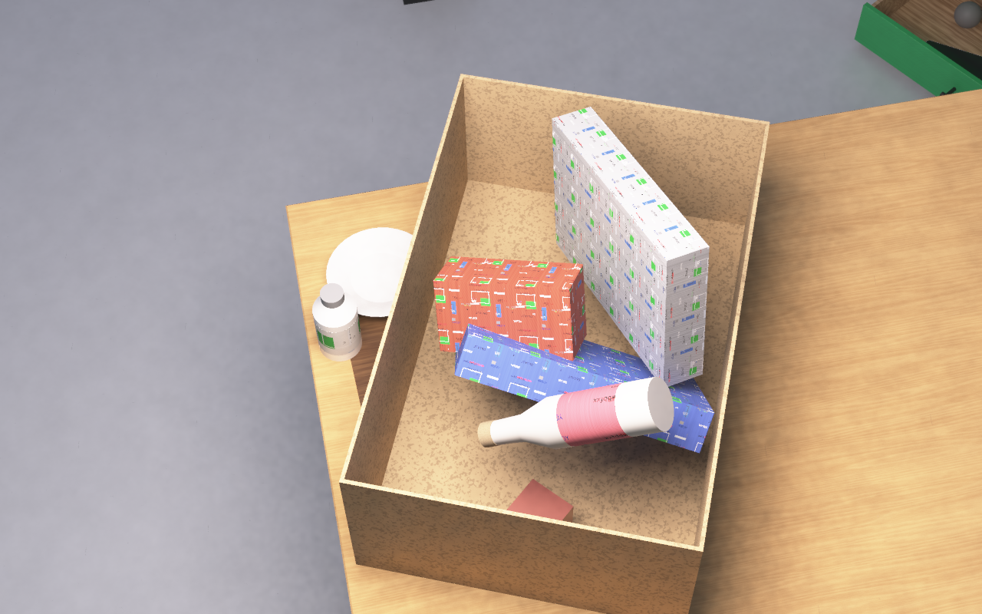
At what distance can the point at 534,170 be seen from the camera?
7.130ft

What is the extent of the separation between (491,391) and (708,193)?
1.326 ft

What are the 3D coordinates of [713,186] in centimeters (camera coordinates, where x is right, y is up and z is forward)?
(29.9, 16.2, 211.7)

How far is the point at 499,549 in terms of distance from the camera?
178.3 cm

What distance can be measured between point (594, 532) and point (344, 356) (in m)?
0.505

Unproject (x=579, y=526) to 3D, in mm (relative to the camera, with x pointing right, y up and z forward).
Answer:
(95, -235, 1694)

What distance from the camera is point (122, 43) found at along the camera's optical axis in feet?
11.094

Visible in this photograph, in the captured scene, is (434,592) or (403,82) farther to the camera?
(403,82)

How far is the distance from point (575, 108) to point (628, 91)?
1.270m

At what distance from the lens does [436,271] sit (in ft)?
6.881

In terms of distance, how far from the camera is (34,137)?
3.243m

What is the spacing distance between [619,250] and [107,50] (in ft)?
6.146

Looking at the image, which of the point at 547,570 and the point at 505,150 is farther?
the point at 505,150

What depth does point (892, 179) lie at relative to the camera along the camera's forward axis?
221.7 cm

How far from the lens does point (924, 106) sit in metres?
2.289

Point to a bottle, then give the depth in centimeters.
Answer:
[337, 323], 199.5 centimeters

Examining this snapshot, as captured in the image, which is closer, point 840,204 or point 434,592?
point 434,592

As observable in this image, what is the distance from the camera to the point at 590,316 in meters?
2.096
